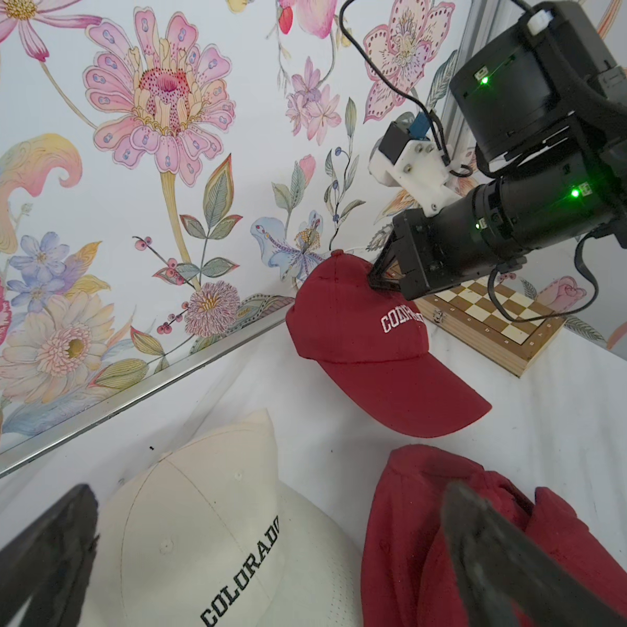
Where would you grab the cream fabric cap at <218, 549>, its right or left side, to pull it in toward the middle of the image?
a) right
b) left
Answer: a
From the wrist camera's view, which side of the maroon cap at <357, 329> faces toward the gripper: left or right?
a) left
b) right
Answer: a
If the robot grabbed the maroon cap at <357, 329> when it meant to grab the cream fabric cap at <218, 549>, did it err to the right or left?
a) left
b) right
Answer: b
